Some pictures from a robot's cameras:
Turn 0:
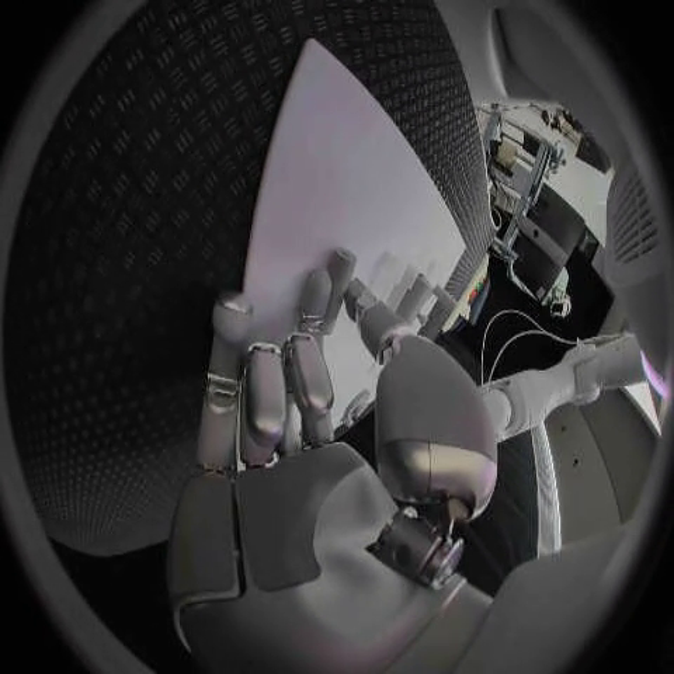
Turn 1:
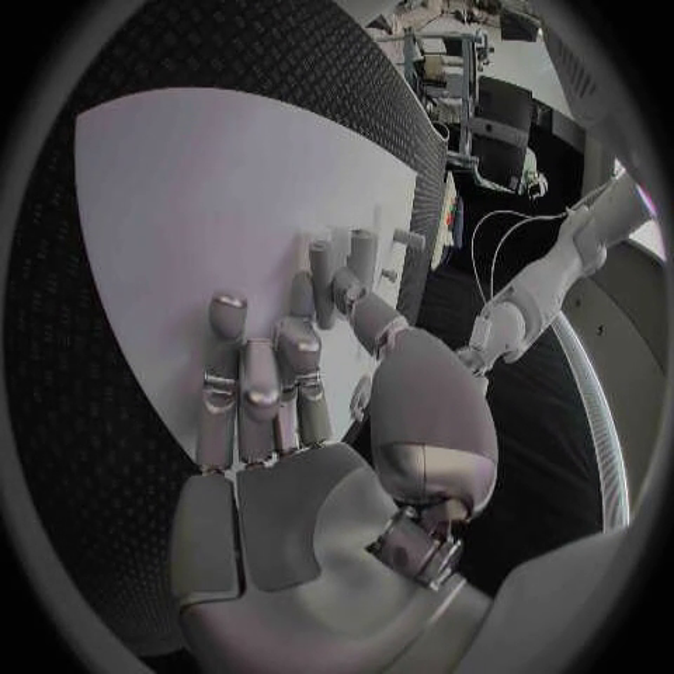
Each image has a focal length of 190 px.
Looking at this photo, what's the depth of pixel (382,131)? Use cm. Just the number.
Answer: 16.0
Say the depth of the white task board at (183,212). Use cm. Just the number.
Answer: 6.1
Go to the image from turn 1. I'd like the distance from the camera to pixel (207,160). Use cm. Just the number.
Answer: 6.0
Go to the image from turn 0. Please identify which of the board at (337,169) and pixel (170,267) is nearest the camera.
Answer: pixel (170,267)
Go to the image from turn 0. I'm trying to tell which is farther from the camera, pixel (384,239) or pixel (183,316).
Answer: pixel (384,239)
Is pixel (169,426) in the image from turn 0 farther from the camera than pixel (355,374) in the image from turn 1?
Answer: no
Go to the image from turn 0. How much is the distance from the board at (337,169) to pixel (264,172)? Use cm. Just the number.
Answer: 3.9
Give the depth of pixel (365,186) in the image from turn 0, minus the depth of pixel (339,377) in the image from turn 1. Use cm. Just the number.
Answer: -15.6
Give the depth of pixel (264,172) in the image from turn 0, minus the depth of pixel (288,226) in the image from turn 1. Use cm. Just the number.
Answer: -4.8
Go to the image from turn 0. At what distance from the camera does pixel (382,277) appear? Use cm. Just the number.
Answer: 15.7
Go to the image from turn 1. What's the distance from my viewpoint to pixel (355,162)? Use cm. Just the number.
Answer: 13.9
